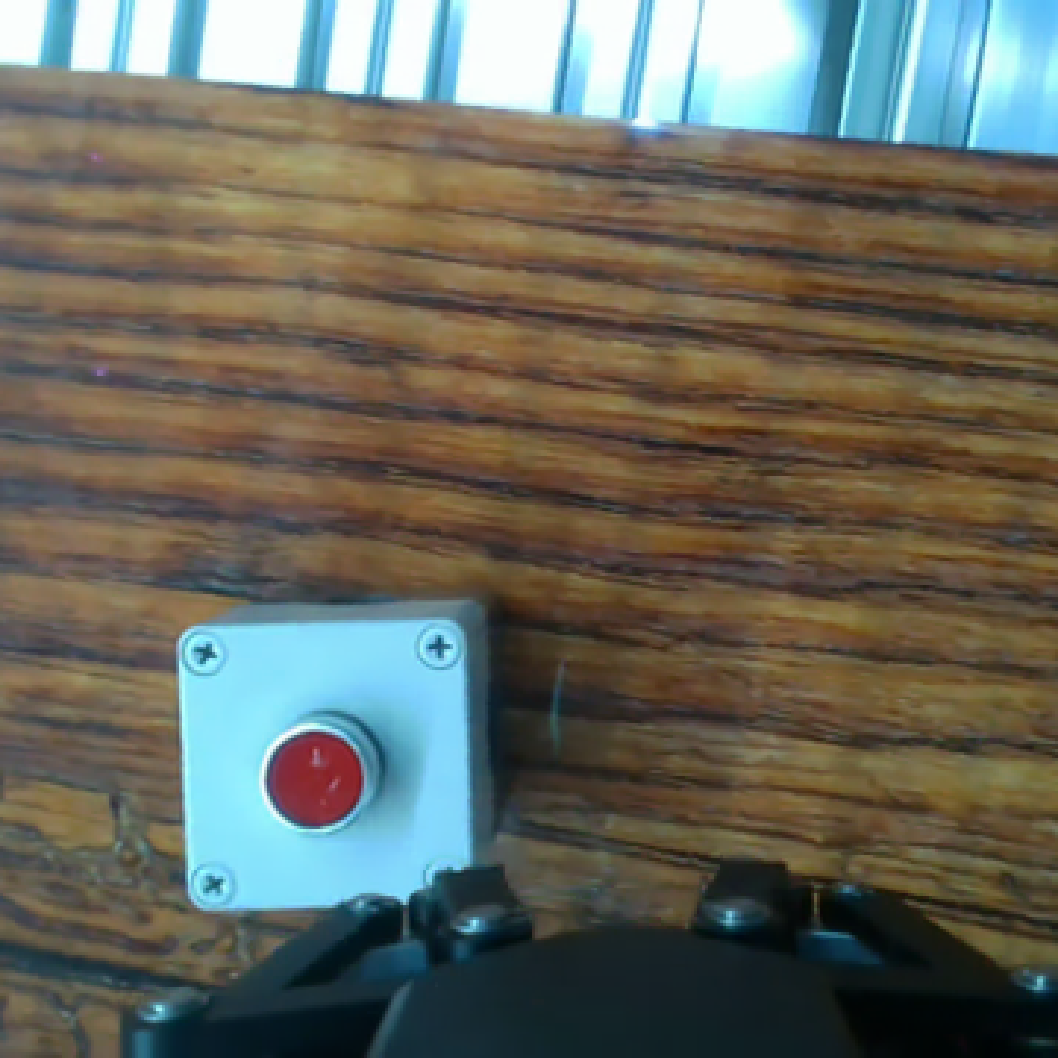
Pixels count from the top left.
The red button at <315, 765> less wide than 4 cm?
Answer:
Yes
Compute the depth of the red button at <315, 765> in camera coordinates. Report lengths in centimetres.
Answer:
It's roughly 31.8 cm from the lens.
